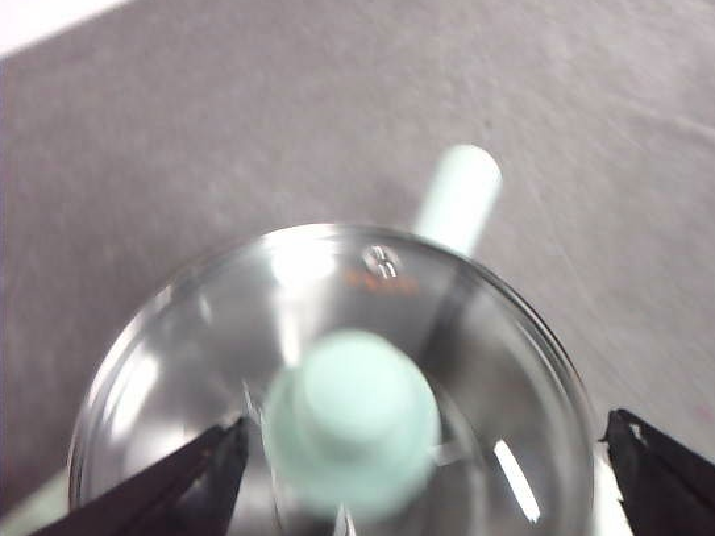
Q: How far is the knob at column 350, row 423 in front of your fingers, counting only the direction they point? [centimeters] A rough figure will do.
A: 3 cm
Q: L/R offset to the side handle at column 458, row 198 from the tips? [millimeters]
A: Right by 13 mm
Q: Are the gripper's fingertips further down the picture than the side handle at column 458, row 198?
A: Yep
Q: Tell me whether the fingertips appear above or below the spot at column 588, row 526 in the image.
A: Above
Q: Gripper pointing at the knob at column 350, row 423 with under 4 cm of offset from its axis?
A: Yep
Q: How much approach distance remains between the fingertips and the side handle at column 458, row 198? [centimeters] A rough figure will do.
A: 17 cm
